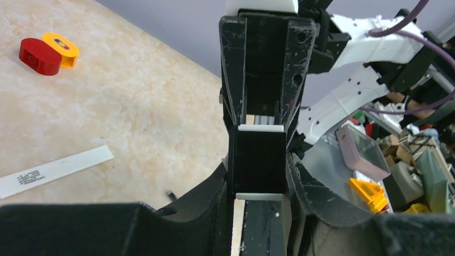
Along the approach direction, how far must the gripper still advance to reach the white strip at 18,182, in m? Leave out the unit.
0.092

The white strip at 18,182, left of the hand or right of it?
left

